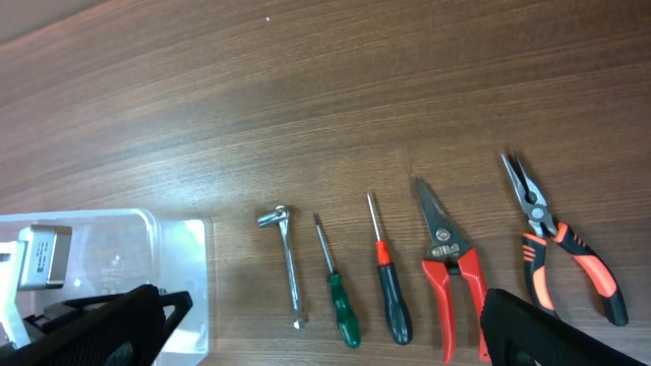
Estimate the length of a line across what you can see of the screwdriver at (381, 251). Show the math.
Actual span ≈ 14.5 cm
Edges: (367, 194), (404, 343)
Span in pixels = √((404 − 367)² + (343 − 194)²) = 154 px
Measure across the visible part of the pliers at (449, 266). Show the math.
Actual span ≈ 4.8 cm
Edges: (424, 272), (478, 260)
Span in pixels = √((478 − 424)² + (272 − 260)²) = 55 px
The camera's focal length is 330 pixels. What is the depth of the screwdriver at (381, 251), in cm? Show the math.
Distance = focal length × actual span / span in pixels = 330 × 14.5 / 154 = 31.1 cm
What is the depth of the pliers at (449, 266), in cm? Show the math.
Distance = focal length × actual span / span in pixels = 330 × 4.8 / 55 = 28.8 cm
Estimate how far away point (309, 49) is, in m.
0.370
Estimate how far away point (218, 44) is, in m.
0.404
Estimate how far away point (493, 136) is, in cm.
31.2
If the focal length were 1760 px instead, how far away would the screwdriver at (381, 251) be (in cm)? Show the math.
Distance = focal length × actual span / span in pixels = 1760 × 14.5 / 154 = 165.7 cm
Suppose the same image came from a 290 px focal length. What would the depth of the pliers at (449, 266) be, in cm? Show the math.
Distance = focal length × actual span / span in pixels = 290 × 4.8 / 55 = 25.3 cm
